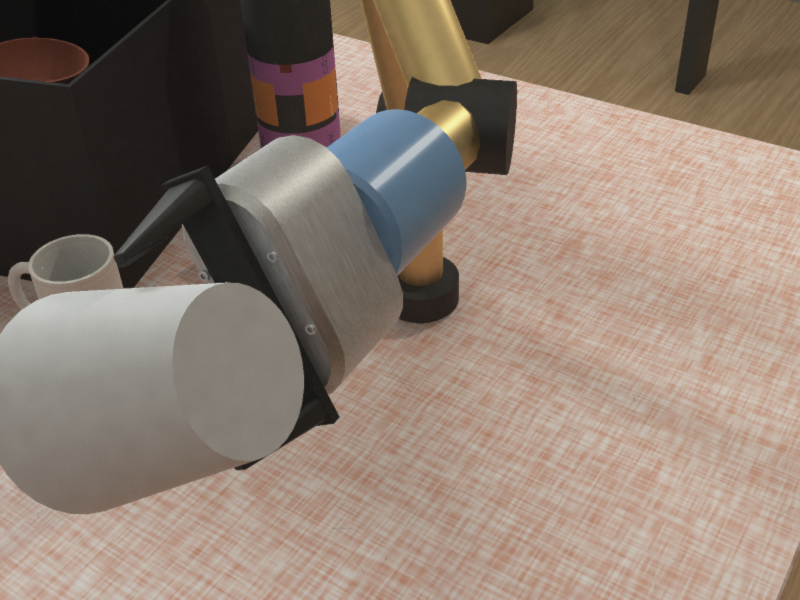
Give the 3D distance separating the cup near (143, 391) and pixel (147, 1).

0.985 meters.

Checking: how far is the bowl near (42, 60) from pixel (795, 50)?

2.246 meters.

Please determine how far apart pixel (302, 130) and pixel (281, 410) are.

0.702 meters.

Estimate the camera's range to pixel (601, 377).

0.828 meters.

